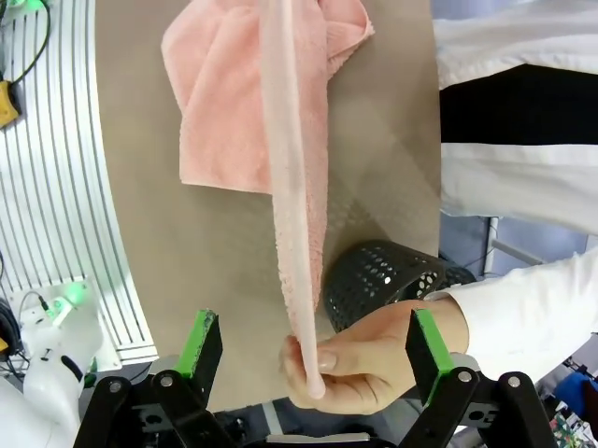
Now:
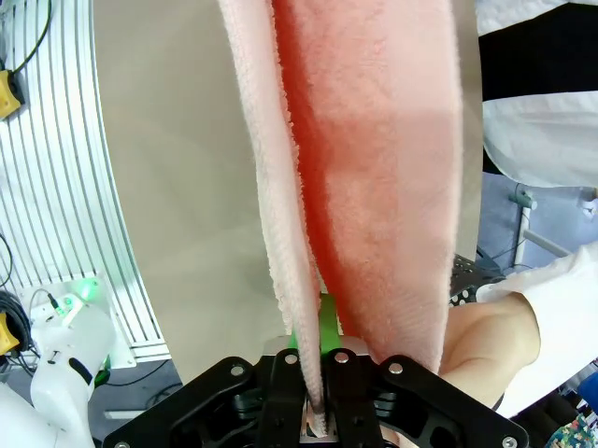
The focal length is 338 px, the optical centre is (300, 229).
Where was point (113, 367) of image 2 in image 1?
[99, 370]
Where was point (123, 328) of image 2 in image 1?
[110, 330]
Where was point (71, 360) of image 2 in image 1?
[63, 358]
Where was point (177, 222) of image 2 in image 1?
[166, 226]
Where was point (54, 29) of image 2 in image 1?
[52, 44]
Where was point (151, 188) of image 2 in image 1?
[144, 194]
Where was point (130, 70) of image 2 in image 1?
[127, 87]
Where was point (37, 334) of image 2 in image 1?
[27, 336]
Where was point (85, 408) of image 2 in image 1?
[76, 404]
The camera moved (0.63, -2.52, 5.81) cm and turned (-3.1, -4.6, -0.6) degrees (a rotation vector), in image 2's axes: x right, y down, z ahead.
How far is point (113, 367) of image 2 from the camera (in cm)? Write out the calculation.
In image 1: (99, 370)
Lens distortion: too large to triangulate
Depth by eye ~ 65.9 cm
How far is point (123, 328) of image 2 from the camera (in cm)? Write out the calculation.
In image 1: (110, 330)
Lens distortion: too large to triangulate
Depth by eye ~ 64.6 cm
